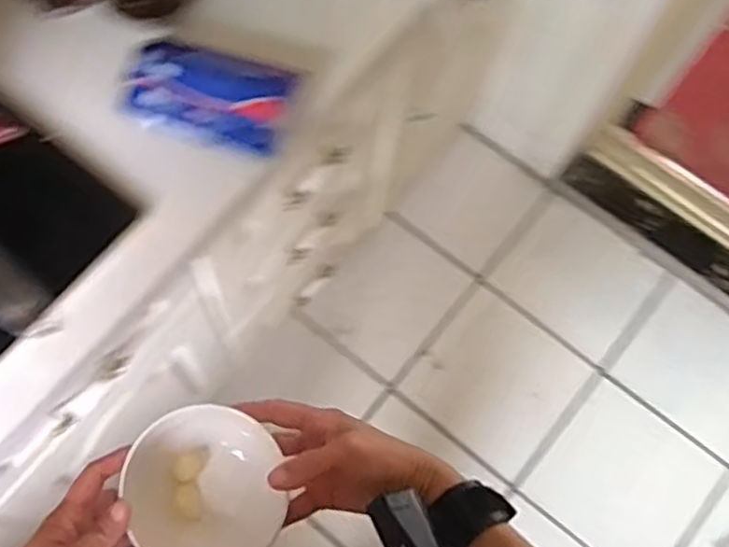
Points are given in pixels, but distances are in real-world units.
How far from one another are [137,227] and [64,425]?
0.871 ft

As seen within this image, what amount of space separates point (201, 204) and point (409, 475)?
37.6cm

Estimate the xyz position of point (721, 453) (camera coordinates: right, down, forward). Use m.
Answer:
(0.667, 0.344, 1.457)

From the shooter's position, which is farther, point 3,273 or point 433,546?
point 3,273

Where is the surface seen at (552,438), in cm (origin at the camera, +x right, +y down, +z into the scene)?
(36.2, 32.7, 148.1)

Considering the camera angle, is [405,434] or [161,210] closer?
[161,210]

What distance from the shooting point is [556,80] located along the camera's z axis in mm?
1462

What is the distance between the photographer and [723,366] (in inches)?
60.32

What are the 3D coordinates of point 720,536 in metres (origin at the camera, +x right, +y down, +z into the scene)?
(0.649, 0.489, 1.413)

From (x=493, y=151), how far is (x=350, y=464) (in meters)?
1.21

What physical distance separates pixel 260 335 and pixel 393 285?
34.4 centimetres

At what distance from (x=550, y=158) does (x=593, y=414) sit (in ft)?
1.71

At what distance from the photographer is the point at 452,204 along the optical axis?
1.62 metres

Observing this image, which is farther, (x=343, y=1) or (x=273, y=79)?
(x=343, y=1)

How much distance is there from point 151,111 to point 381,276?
0.84 metres

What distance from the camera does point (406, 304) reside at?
1.54 m

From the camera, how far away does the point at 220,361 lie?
3.920 feet

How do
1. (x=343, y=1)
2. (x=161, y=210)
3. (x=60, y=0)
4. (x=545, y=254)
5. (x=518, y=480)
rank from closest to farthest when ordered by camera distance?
1. (x=161, y=210)
2. (x=60, y=0)
3. (x=343, y=1)
4. (x=518, y=480)
5. (x=545, y=254)

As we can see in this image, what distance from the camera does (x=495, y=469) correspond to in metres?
1.45

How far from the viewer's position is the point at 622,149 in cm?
159.2

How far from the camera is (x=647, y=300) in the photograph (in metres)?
1.58

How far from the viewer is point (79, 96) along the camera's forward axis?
0.73 metres

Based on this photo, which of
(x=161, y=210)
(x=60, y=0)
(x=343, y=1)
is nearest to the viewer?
(x=161, y=210)
